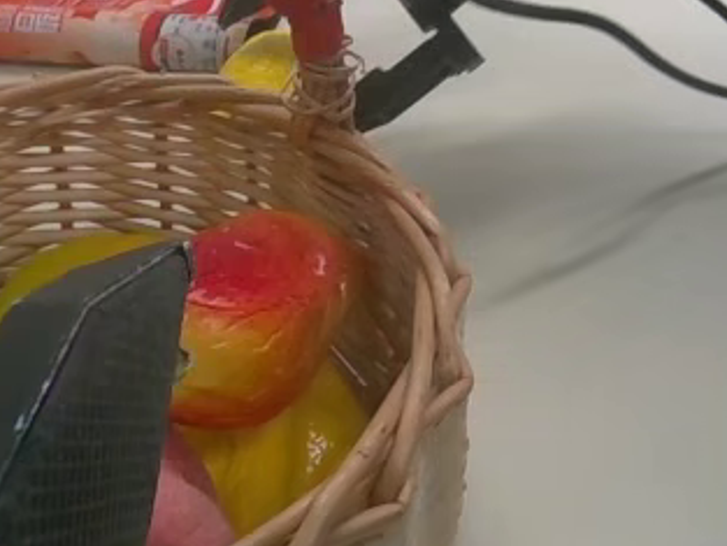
The z-distance from the camera to the point at (335, 54) is 24.0 cm.
The point at (317, 15) lies at roughly 23.1 cm from the camera.
The segment joining the point at (328, 110) and the point at (335, 54) has a length of 1.7 cm.
Measured from the camera, the farther of the point at (36, 163) and the point at (370, 491) is the point at (36, 163).
